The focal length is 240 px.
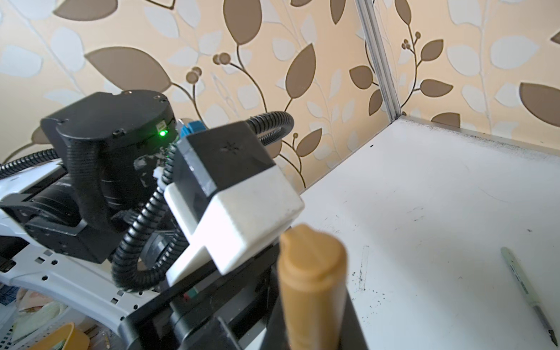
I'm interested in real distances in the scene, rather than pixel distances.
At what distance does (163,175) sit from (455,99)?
0.71 meters

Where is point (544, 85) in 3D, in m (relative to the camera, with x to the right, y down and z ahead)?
(0.500, -0.157, 0.384)

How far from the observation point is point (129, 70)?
0.59 meters

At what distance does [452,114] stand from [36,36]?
97.6 cm

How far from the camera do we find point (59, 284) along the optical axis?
383 millimetres

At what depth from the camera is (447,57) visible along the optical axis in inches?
21.03

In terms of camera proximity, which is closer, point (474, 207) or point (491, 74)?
point (474, 207)

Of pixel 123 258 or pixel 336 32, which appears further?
pixel 336 32

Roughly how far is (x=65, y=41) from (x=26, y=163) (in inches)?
16.35

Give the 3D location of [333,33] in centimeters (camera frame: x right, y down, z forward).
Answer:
(16.6, -40.2, 68.5)

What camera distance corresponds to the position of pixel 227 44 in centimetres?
61.9

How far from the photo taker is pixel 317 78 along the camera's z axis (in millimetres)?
720

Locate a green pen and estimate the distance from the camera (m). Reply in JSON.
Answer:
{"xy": [528, 293], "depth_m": 0.297}

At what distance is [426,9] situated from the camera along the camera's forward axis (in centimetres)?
51.8

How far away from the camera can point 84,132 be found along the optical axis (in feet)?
0.52

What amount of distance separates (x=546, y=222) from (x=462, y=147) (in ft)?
0.78

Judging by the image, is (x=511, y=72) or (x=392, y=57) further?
(x=392, y=57)

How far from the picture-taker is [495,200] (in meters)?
0.41
